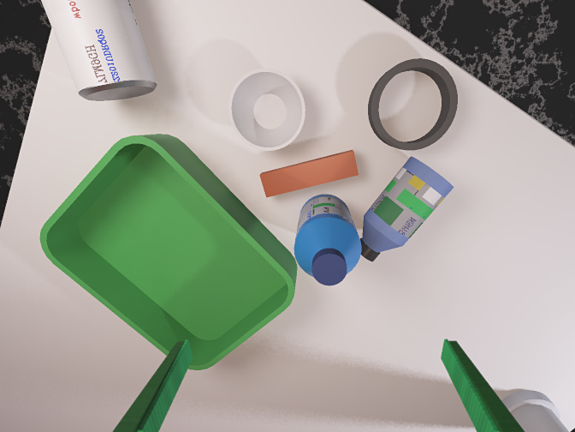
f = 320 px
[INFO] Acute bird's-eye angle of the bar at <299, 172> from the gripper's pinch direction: 13 degrees
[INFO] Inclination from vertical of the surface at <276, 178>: 90 degrees
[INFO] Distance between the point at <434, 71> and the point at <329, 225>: 198 millimetres
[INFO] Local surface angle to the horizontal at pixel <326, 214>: 88 degrees
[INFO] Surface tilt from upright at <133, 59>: 26 degrees
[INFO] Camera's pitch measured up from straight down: 17 degrees
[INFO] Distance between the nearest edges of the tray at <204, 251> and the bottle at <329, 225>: 32 millimetres
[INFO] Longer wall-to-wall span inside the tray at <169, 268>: 246 millimetres
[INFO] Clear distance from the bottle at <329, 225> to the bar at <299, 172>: 16 millimetres
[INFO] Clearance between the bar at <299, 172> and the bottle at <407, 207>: 34 millimetres
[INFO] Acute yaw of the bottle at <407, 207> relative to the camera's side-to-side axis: 56 degrees
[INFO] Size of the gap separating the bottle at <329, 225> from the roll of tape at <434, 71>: 84 millimetres
